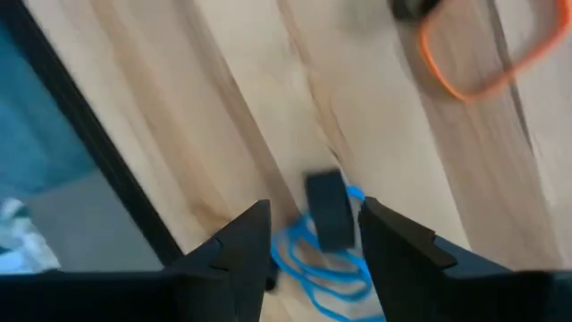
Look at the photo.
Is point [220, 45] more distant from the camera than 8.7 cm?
Yes.
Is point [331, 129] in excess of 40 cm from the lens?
No.
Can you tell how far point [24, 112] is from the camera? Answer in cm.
19.0 cm.
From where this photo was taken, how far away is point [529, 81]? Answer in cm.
13.9 cm.
